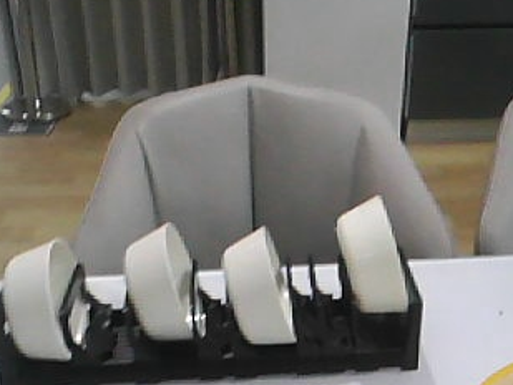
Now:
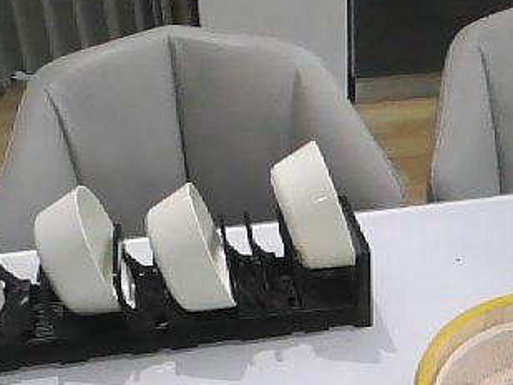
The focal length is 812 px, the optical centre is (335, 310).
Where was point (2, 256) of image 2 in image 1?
[88, 281]
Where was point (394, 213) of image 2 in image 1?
[445, 263]
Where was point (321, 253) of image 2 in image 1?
[377, 299]
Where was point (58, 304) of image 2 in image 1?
[137, 329]
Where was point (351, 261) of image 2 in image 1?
[404, 309]
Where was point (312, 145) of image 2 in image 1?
[377, 199]
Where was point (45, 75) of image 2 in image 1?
[135, 116]
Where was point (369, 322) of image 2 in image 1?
[415, 366]
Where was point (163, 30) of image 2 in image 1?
[243, 80]
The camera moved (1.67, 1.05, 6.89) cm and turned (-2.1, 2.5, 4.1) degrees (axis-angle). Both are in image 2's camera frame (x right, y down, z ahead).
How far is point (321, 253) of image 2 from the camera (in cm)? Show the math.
In image 1: (377, 299)
Lens distortion: small
Corrected for the turn = (377, 299) rotated by (2.1, -2.5, -4.1) degrees = (340, 268)
Shift in x = 340 − 321 = 19 px
Pixels from centre = 340 − 335 = 5 px
Depth = (focal length × move right − pixels from centre × move ahead) / shift = (812 × 1.67 − 5 × 6.89) / 19 = (1356.04 − 34.45) / 19 = 1321.59 / 19 = 69.6 cm
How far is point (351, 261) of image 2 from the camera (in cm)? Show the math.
In image 1: (404, 309)
Lens distortion: small
Corrected for the turn = (404, 309) rotated by (2.1, -2.5, -4.1) degrees = (367, 276)
Shift in x = 367 − 351 = 16 px
Pixels from centre = 367 − 335 = 32 px
Depth = (focal length × move right − pixels from centre × move ahead) / shift = (812 × 1.67 − 32 × 6.89) / 16 = (1356.04 − 220.48) / 16 = 1135.56 / 16 = 71.0 cm
